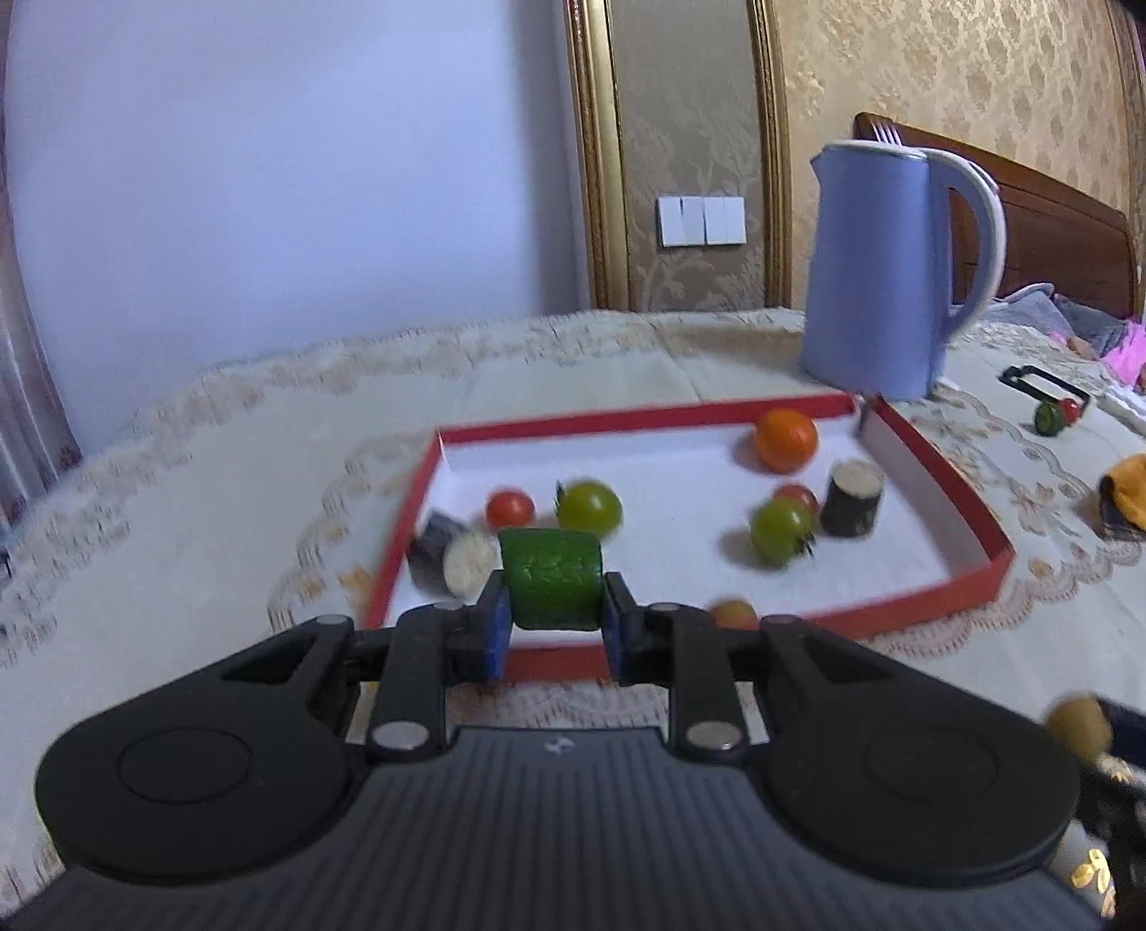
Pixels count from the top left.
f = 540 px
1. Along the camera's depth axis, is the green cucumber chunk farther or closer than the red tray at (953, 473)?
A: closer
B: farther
A: closer
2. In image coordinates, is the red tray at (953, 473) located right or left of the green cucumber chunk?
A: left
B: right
B: right
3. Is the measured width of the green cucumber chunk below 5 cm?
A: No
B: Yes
B: Yes
